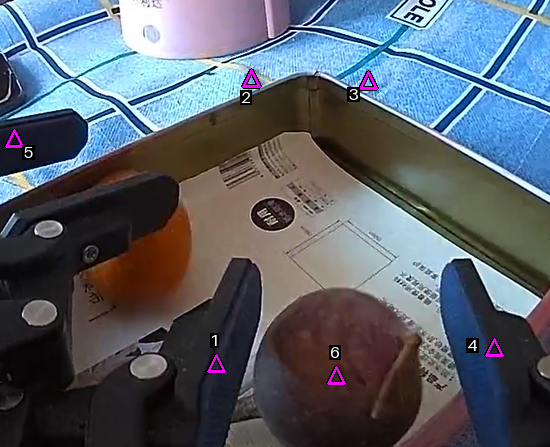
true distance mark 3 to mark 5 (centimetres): 21.5
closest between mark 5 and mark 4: mark 4
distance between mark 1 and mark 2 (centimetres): 24.4
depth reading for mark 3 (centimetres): 29.3
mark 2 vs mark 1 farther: mark 2
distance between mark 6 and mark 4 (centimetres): 3.7
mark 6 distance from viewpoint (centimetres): 10.4
